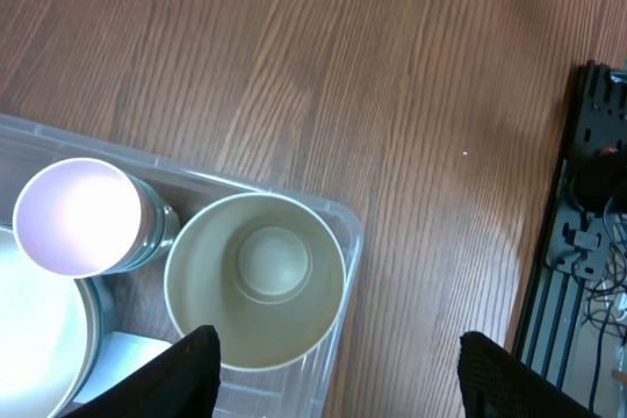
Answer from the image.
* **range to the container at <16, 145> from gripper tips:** 43 centimetres.
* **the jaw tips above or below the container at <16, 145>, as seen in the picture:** Below.
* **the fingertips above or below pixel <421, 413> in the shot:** Above.
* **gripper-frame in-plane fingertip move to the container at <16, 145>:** 32 centimetres to the left / 3 centimetres down.
